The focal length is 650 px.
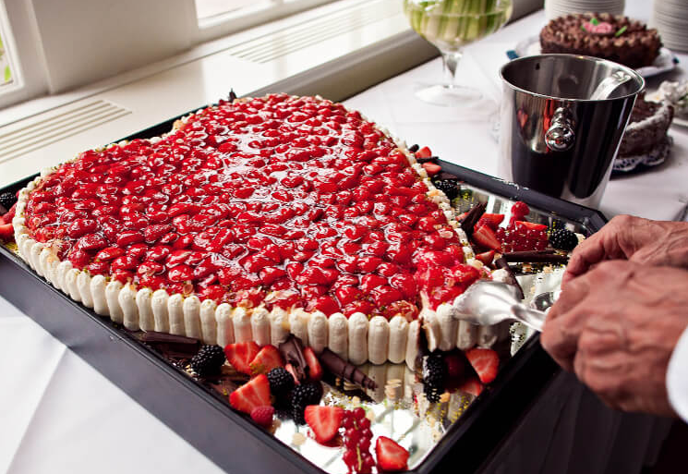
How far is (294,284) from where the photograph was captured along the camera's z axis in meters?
1.02

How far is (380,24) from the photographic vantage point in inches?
95.0

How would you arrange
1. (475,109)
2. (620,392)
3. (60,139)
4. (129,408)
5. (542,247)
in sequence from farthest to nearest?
(475,109), (60,139), (542,247), (129,408), (620,392)

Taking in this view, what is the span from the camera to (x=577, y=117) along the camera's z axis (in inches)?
49.7

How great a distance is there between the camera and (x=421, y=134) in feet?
5.98

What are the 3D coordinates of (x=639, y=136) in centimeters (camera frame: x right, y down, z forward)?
(71, -24, 159)

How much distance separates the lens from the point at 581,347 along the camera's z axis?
0.68 meters

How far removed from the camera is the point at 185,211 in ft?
3.90

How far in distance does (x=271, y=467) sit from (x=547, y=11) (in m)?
2.23

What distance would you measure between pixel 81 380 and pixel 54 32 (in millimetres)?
1092

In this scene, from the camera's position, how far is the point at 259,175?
4.25 feet

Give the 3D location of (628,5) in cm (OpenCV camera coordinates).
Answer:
(120, -97, 283)

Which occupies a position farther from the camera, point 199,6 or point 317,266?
point 199,6

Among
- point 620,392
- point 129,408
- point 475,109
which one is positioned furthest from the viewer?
point 475,109

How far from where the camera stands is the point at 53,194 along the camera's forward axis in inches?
47.8

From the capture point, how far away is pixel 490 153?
1.72 meters

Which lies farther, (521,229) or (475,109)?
(475,109)

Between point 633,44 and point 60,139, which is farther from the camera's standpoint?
point 633,44

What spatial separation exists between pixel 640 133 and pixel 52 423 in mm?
1417

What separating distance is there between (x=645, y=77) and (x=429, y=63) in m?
0.71

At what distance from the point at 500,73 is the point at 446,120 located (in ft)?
1.65

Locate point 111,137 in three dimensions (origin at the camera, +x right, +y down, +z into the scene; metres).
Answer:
(-0.59, -0.25, 1.63)

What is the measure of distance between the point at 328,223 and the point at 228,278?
0.23m
